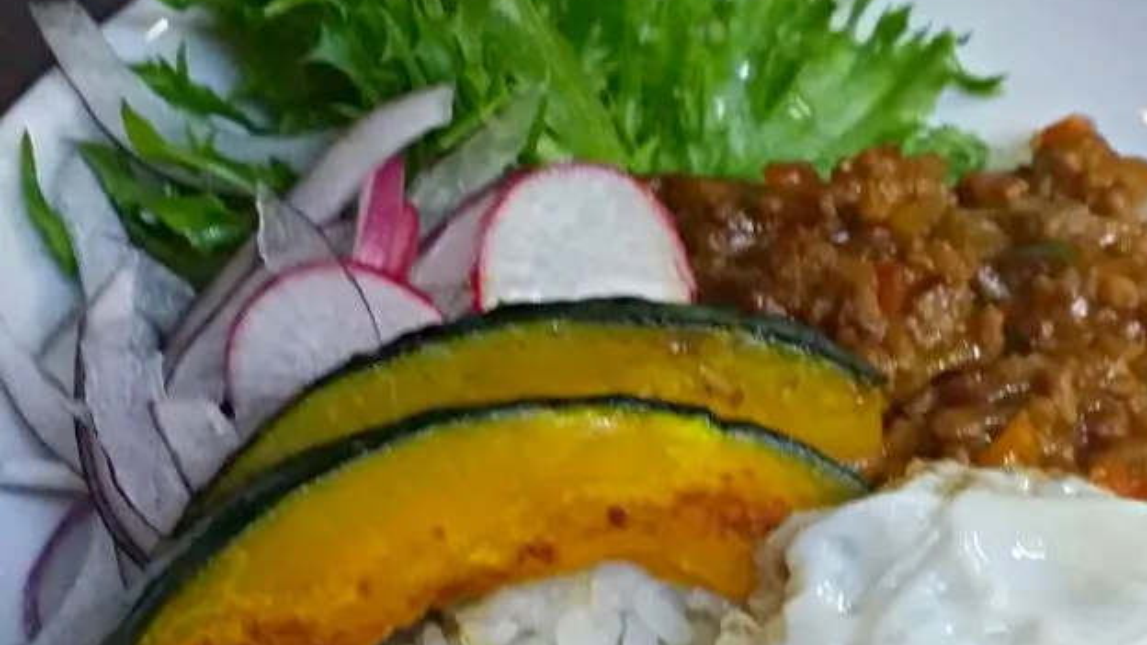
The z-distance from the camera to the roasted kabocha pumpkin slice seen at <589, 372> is 0.382 meters.
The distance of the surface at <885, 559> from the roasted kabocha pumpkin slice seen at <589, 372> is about 0.037 meters.
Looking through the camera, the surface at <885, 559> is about 0.376 meters away.
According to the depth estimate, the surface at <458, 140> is 0.427 meters from the camera.
